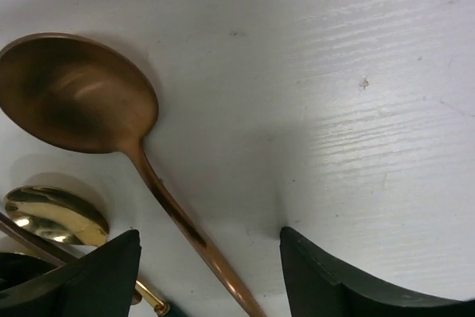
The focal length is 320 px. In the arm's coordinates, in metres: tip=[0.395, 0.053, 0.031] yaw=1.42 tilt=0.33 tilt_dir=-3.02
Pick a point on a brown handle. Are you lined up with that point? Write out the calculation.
Brown handle: at (201, 243)
Going straight down, the gripper lands at: (210, 231)
Gap right in the picture ~ -0.003 m
Gap up in the picture ~ -0.005 m
Picture right, in the arm's axes = (cos(yaw), sin(yaw)) = (cos(1.42), sin(1.42)) = (0.150, 0.989)
Picture up, in the arm's axes = (-sin(yaw), cos(yaw)) = (-0.989, 0.150)
Move = gap right * picture right + gap up * picture up = -0.003 * (0.150, 0.989) + (-0.005) * (-0.989, 0.150) = (0.004, -0.004) m
New position = tip + move = (0.395, 0.053) + (0.004, -0.004) = (0.399, 0.049) m
Length of the move = sqrt(0.004**2 + (-0.004)**2) = 0.006 m
Lined up (within 0.02 m)? 0.006 < 0.02, so yes
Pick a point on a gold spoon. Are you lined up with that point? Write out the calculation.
Gold spoon: at (70, 91)
Going straight down, the gripper lands at: (210, 231)
Gap right in the picture ~ -0.043 m
Gap up in the picture ~ 0.069 m
Picture right, in the arm's axes = (cos(yaw), sin(yaw)) = (cos(1.42), sin(1.42)) = (0.150, 0.989)
Picture up, in the arm's axes = (-sin(yaw), cos(yaw)) = (-0.989, 0.150)
Move = gap right * picture right + gap up * picture up = -0.043 * (0.150, 0.989) + 0.069 * (-0.989, 0.150) = (-0.075, -0.032) m
New position = tip + move = (0.395, 0.053) + (-0.075, -0.032) = (0.320, 0.021) m
Length of the move = sqrt((-0.075)**2 + (-0.032)**2) = 0.082 m
Lined up (within 0.02 m)? 0.082 >= 0.02, so no
